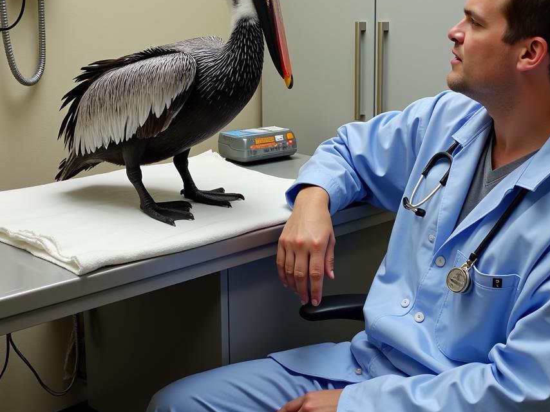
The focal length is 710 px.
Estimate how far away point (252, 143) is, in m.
2.066
